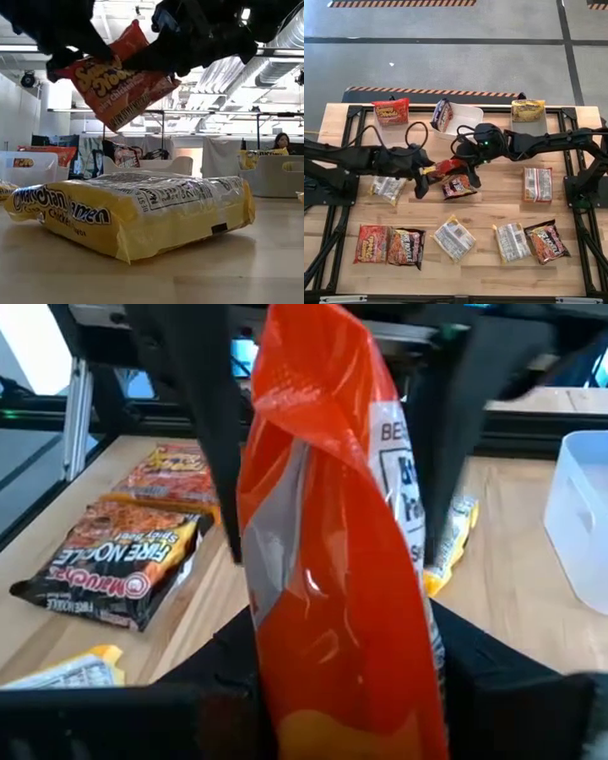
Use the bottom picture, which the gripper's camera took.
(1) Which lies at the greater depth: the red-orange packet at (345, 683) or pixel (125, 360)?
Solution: Pixel (125, 360)
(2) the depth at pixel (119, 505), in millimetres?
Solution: 408 mm
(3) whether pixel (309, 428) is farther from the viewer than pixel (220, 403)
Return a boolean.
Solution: False
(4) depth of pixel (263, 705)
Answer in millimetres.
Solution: 66 mm
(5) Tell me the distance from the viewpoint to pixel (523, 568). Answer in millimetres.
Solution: 350 mm
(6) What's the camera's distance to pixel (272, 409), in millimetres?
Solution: 66 mm
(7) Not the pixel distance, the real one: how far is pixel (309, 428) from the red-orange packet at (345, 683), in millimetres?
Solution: 39 mm
